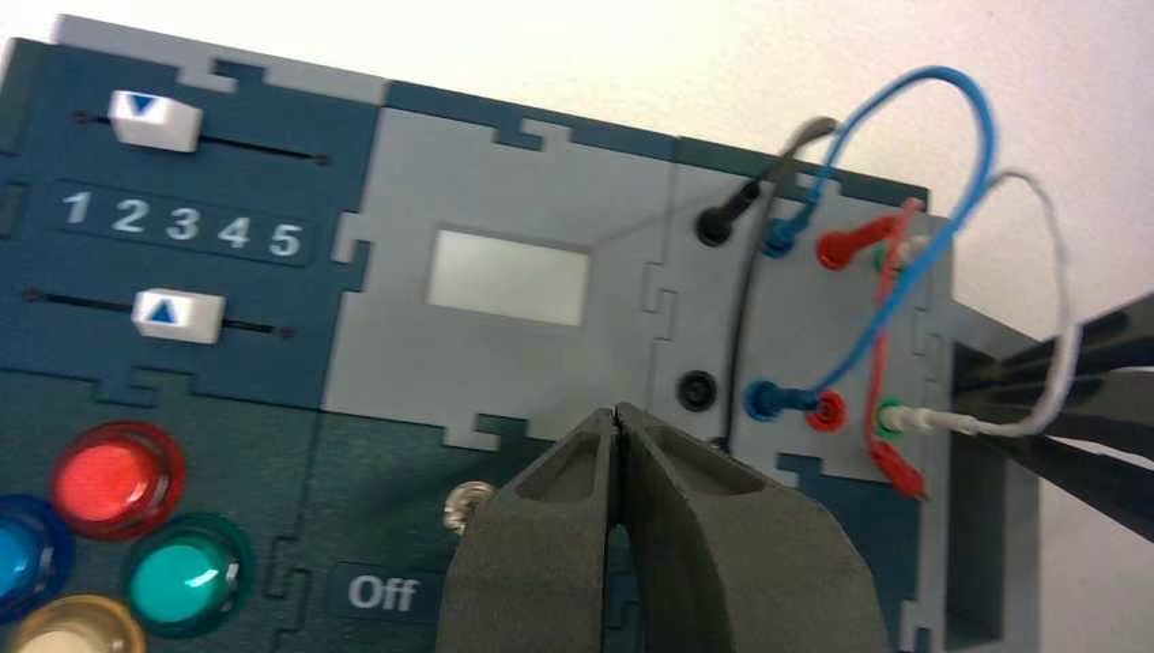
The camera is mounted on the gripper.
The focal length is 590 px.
[request] I need the width of the small display. Answer in centimetres.
[reply] 2.4 cm
[request] How long is the small display, in centimetres?
[reply] 4.9 cm
[request] What's the camera depth reading for the small display, in centimetres?
[reply] 18.4 cm
